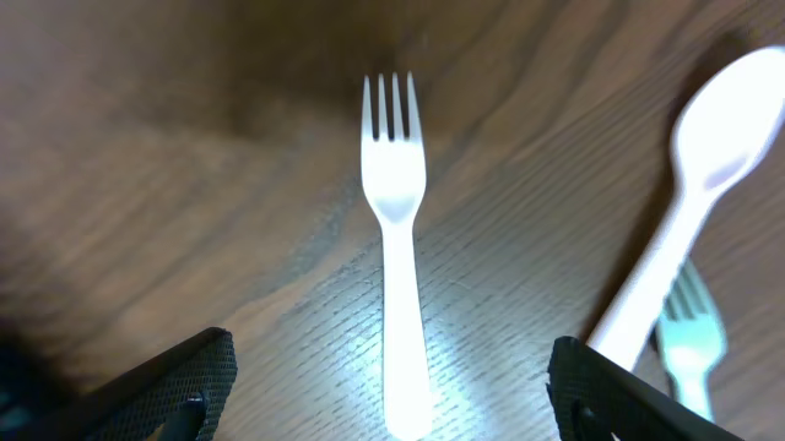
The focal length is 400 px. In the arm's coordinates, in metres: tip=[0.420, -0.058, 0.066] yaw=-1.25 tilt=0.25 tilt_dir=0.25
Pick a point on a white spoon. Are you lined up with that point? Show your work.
White spoon: pixel (729, 123)
Going straight down, the gripper lands at: (386, 271)
Gap right in the picture ≈ 0.131 m
Gap up in the picture ≈ 0.061 m
Picture right, in the arm's axes = (cos(yaw), sin(yaw)) = (cos(-1.25), sin(-1.25)) = (0.315, -0.949)
Picture up, in the arm's axes = (-sin(yaw), cos(yaw)) = (0.949, 0.315)
Move = gap right * picture right + gap up * picture up = 0.131 * (0.315, -0.949) + 0.061 * (0.949, 0.315) = (0.099, -0.105) m
Target = tip + move = (0.420, -0.058) + (0.099, -0.105) = (0.519, -0.163) m
Length of the move = sqrt(0.099^2 + (-0.105)^2) = 0.144 m
Lined up (within 0.02 m)? 0.144 >= 0.02, so no
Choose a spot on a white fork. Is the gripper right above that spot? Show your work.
White fork: pixel (394, 157)
Going straight down, the gripper lands at: (386, 271)
Gap right in the picture ≈ 0.003 m
Gap up in the picture ≈ 0.046 m
Picture right, in the arm's axes = (cos(yaw), sin(yaw)) = (cos(-1.25), sin(-1.25)) = (0.315, -0.949)
Picture up, in the arm's axes = (-sin(yaw), cos(yaw)) = (0.949, 0.315)
Move = gap right * picture right + gap up * picture up = 0.003 * (0.315, -0.949) + 0.046 * (0.949, 0.315) = (0.045, 0.012) m
Target = tip + move = (0.420, -0.058) + (0.045, 0.012) = (0.465, -0.046) m
Length of the move = sqrt(0.045^2 + 0.012^2) = 0.047 m
Lined up (within 0.02 m)? 0.047 >= 0.02, so no
